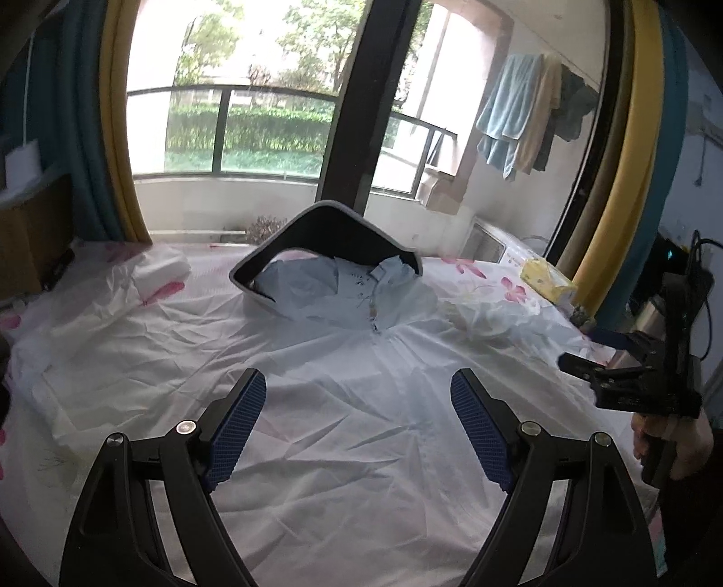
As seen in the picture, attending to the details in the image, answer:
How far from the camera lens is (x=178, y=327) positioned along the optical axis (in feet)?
0.769

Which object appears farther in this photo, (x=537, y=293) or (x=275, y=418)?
(x=537, y=293)

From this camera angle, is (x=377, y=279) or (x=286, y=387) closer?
(x=286, y=387)

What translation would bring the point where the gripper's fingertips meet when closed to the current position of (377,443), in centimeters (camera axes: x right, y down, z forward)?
(1.4, 7.9, 6.3)

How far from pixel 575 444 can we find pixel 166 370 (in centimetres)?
26.7

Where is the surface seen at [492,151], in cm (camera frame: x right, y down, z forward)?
(70.9, -76.2, 121.5)

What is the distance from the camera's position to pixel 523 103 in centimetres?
91.9

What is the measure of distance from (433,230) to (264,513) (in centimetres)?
222.6

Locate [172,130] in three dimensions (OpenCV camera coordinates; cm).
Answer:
(-116.8, -103.2, 122.3)

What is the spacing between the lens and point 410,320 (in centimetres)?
32.5

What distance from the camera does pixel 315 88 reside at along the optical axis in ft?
4.443

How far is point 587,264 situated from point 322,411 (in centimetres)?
77.2

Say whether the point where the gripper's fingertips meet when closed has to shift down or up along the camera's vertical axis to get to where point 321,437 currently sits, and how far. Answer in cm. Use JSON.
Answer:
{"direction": "down", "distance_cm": 7.2}

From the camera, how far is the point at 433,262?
502 millimetres

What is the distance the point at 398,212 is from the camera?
1991 millimetres

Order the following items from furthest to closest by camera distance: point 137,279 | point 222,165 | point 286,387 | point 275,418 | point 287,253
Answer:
point 222,165 → point 287,253 → point 137,279 → point 286,387 → point 275,418

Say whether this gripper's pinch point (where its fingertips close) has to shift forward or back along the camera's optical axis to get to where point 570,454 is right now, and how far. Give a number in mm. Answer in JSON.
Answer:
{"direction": "back", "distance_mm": 74}

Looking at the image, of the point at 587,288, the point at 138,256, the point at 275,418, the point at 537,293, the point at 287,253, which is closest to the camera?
the point at 275,418

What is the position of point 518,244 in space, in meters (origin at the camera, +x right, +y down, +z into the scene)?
(1.138, -0.369, 1.744)

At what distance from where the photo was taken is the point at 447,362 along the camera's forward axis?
0.919 ft

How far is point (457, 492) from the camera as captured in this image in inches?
6.47

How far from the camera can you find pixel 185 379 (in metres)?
0.189

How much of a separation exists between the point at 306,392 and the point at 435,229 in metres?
2.128

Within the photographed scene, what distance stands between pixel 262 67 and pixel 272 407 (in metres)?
1.820

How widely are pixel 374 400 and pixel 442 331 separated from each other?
0.134 m

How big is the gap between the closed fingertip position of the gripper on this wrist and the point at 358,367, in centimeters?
12.8

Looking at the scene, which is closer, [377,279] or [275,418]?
[275,418]
